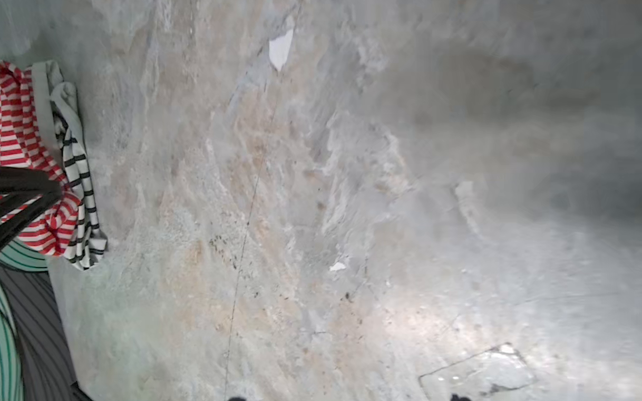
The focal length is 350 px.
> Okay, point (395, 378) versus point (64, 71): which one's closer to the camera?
point (395, 378)
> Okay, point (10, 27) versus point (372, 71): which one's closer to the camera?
point (372, 71)
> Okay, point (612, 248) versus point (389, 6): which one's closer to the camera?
point (612, 248)
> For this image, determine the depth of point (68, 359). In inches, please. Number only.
24.7
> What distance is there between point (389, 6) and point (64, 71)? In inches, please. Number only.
14.4
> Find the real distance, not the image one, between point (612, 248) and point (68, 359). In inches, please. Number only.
30.7
